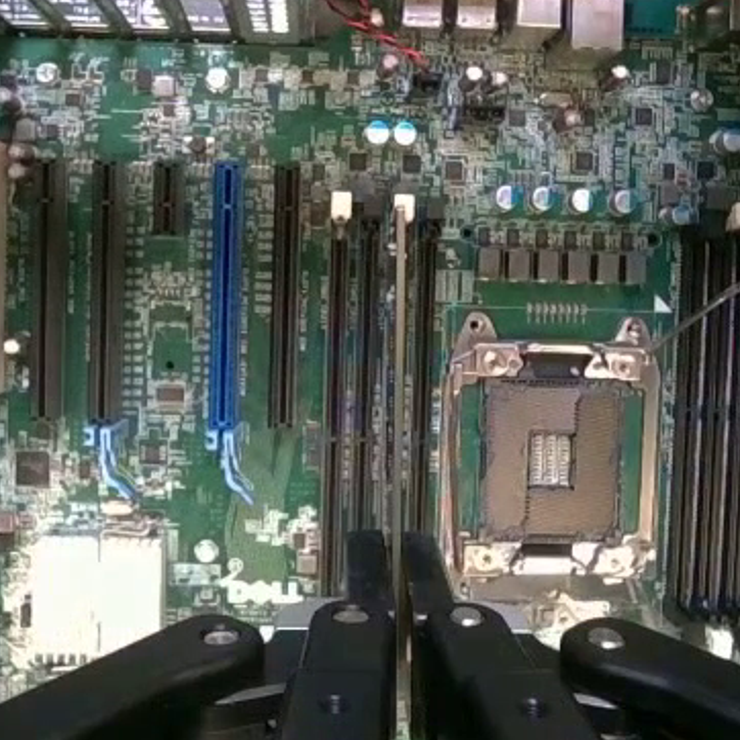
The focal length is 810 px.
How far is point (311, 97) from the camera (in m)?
0.280
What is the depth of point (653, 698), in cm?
9.2
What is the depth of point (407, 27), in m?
0.265
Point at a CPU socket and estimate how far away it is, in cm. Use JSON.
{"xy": [546, 442], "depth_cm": 28.5}
